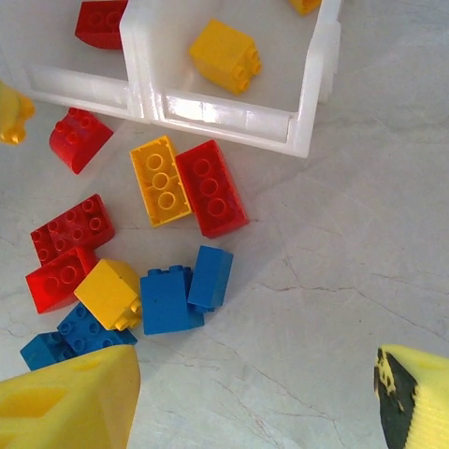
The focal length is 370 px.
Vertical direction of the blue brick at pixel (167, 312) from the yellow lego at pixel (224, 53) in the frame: down
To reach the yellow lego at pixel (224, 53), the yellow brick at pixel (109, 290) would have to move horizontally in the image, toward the right.
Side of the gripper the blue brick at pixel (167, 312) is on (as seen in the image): left
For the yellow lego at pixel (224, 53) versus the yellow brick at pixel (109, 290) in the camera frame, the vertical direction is up.
